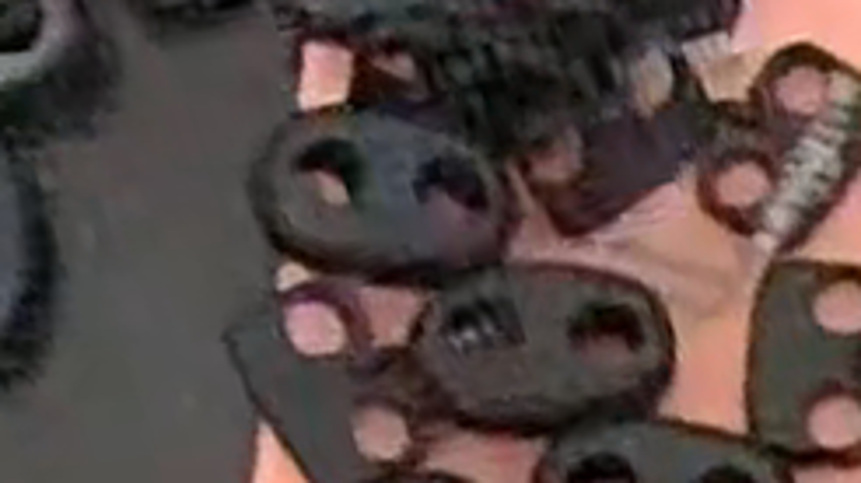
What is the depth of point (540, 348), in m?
0.215
